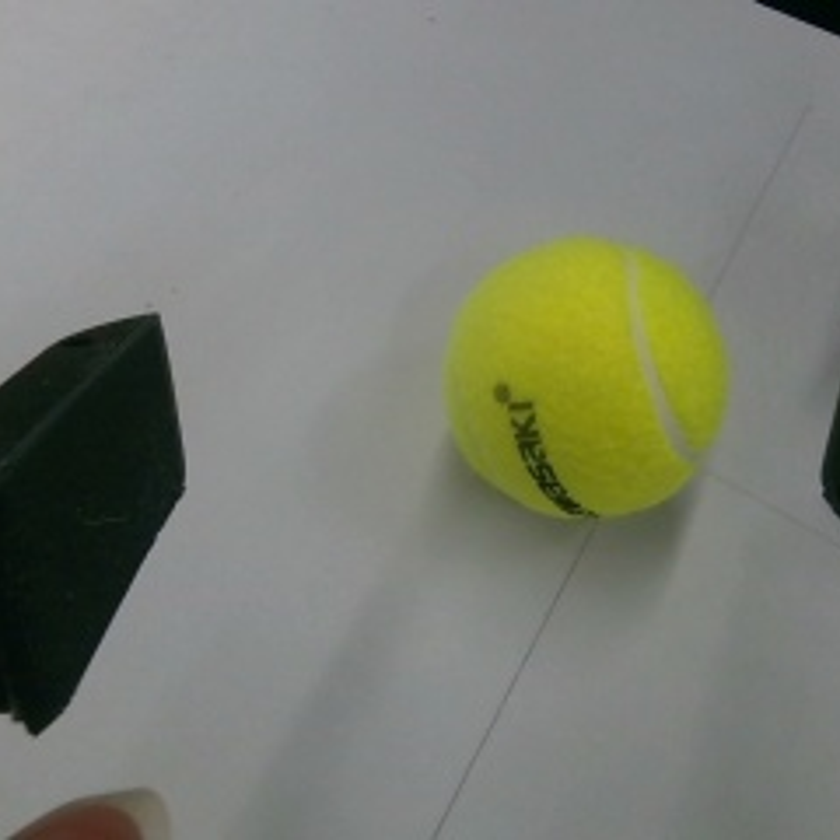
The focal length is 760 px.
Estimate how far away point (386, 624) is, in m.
0.178
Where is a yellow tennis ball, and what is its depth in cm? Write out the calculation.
Pixel: (589, 376)
Endpoints: (446, 376), (726, 376)
Apparent span = 726 - 446 = 280 px
Physical span ≈ 6.1 cm
Distance from the camera = focal length · physical span / apparent span = 760 · 6.1 / 280 = 16.6 cm
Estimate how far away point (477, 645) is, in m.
0.179
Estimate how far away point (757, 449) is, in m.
0.220
